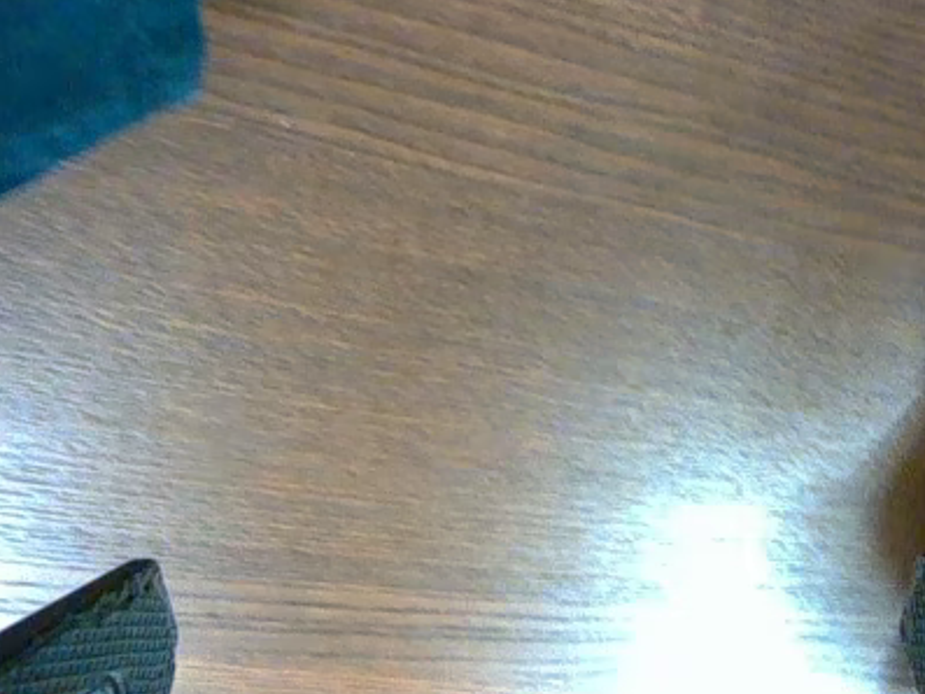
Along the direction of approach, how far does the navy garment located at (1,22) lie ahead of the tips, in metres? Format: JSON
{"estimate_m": 0.060}
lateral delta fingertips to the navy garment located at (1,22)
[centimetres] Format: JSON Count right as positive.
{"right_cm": -8.8}
